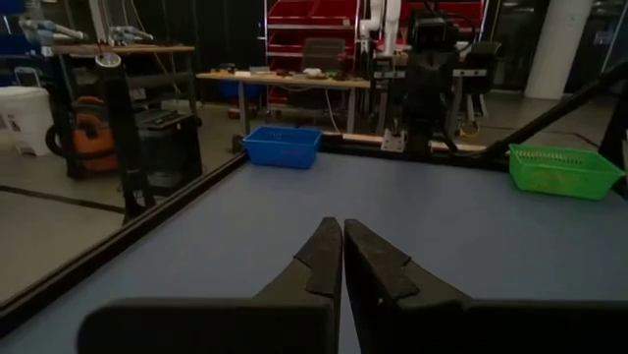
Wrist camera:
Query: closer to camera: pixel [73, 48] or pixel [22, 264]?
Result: pixel [22, 264]
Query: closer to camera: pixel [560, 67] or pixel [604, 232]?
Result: pixel [604, 232]
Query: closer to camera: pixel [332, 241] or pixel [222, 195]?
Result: pixel [332, 241]
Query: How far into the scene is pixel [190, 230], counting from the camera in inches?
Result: 17
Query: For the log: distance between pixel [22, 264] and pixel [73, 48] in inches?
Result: 89
